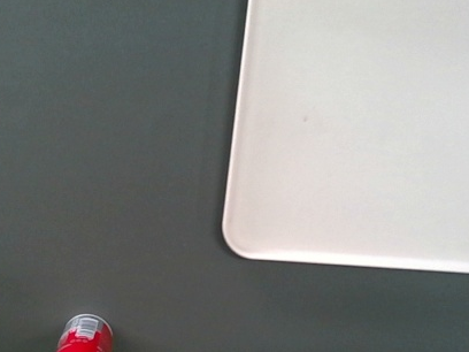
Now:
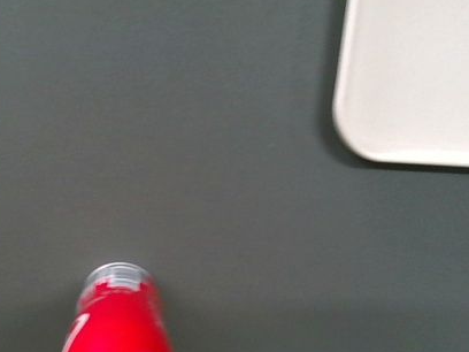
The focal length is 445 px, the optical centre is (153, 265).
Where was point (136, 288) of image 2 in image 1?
[91, 337]
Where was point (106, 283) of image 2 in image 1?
[74, 332]
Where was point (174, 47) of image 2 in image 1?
[120, 188]
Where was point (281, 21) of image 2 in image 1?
[188, 172]
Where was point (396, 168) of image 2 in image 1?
[268, 260]
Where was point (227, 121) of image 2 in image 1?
[154, 231]
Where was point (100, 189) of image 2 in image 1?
[75, 269]
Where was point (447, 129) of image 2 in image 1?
[301, 237]
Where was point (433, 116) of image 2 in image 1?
[291, 229]
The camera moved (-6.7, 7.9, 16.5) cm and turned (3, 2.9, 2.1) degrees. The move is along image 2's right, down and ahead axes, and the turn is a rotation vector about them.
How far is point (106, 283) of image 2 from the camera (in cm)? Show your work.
Match in image 1: (74, 332)
Lens distortion: small
With the camera's turn undone = (74, 332) rotated by (-3, -2.9, -2.1) degrees = (53, 360)
Parallax in y = 360 − 283 = 77 px
Pixels from centre = 360 − 265 = 95 px
Depth = (focal length × move down − pixels from centre × move ahead) ÷ parallax = (445 × 7.9 − 95 × 16.5) ÷ 77 = (3515.5 − 1567.5) ÷ 77 = 1948 ÷ 77 = 25.3 cm
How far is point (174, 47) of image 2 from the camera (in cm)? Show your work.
Match in image 1: (120, 188)
Lens distortion: small
With the camera's turn undone = (120, 188) rotated by (-3, -2.9, -2.1) degrees = (95, 213)
Parallax in y = 213 − 47 = 166 px
Pixels from centre = 213 − 265 = -52 px
Depth = (focal length × move down − pixels from centre × move ahead) ÷ parallax = (445 × 7.9 − (-52) × 16.5) ÷ 166 = (3515.5 − (-858)) ÷ 166 = 4373.5 ÷ 166 = 26.3 cm
